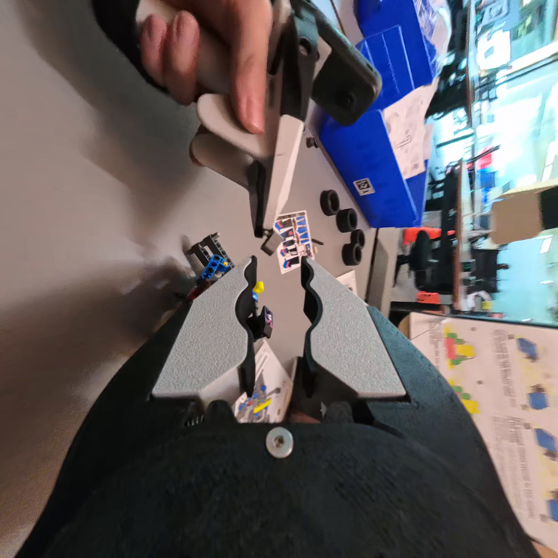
the grey table at pixel (90, 181) range from camera = 0.170 meters.
the blue bin at pixel (371, 157) range from camera = 0.389 meters.
the sticker sheet at pixel (294, 241) range from camera = 0.345 meters.
the spot at (366, 350) range from camera = 0.074 meters.
the spot at (82, 134) range from camera = 0.166 meters.
the spot at (162, 354) range from camera = 0.073 meters.
shallower of the spot at (454, 307) and the spot at (295, 123) = The spot at (295, 123).
camera depth of the spot at (9, 456) = 0.139 meters.
